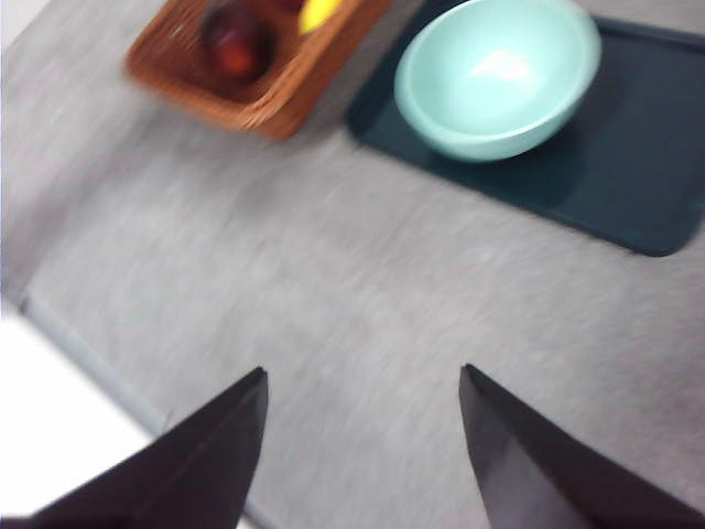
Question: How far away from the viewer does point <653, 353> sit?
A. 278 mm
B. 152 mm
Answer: A

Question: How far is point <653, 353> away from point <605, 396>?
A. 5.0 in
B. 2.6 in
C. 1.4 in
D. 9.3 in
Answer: C

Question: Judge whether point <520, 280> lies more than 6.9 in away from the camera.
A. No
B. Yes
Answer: B

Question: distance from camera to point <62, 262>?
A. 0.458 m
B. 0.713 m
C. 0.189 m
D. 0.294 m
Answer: A

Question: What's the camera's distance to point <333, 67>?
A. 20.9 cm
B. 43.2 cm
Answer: B

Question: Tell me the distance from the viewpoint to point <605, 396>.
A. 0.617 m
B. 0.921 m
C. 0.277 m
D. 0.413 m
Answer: C

